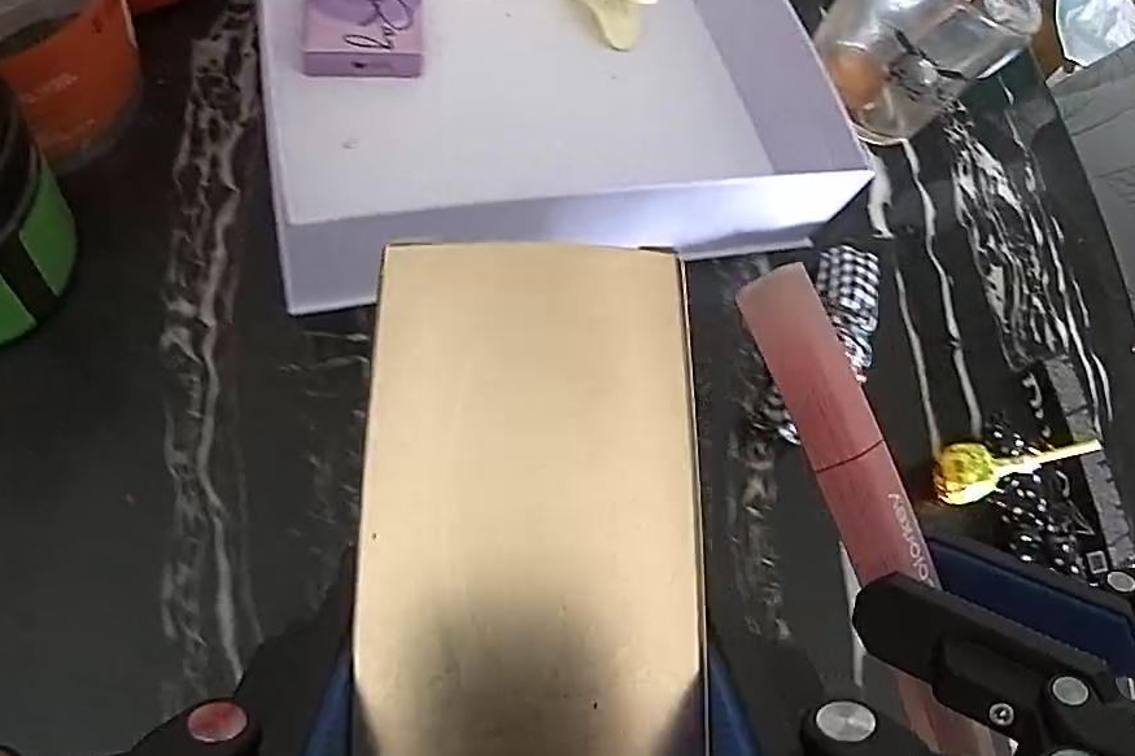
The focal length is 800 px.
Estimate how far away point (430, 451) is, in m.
0.102
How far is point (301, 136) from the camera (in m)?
0.301
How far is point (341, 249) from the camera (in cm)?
24.7
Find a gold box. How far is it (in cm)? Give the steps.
Position in the image: (528, 606)
Edges: (354, 608), (703, 608)
Apparent size = 703 − 354 = 349 px
Real size ≈ 4.4 cm
Depth = focal length × real size ÷ apparent size = 800 × 4.4 ÷ 349 = 10.1 cm
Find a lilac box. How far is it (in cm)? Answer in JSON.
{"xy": [363, 26], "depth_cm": 30.9}
